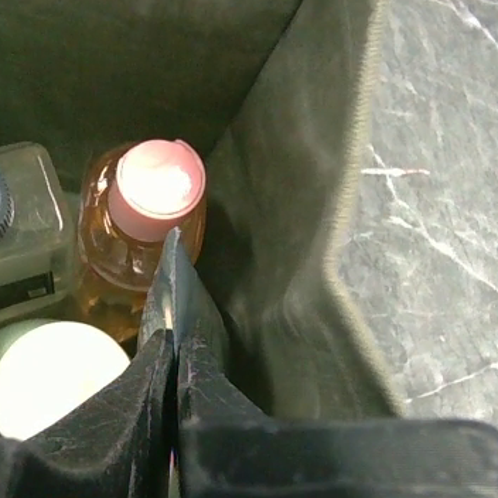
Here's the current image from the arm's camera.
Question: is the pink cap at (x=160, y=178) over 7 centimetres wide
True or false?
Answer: False

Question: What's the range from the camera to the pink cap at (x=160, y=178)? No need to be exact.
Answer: 0.19 metres

